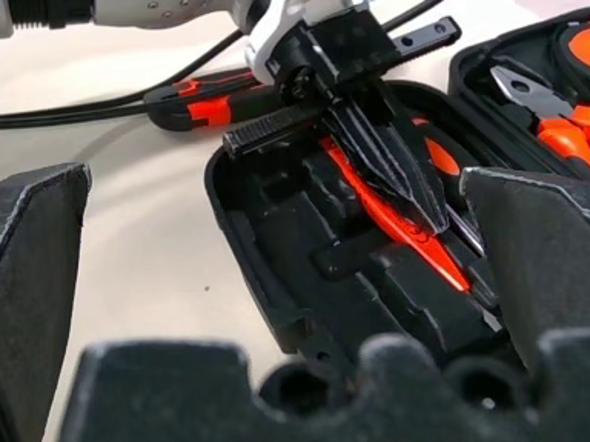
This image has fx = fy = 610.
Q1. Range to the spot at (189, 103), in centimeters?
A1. 33.8

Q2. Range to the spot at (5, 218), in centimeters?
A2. 6.8

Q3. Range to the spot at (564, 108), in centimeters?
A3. 32.1

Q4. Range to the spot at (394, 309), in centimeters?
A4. 25.5

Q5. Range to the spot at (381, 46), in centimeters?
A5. 27.2

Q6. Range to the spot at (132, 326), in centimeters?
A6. 26.6

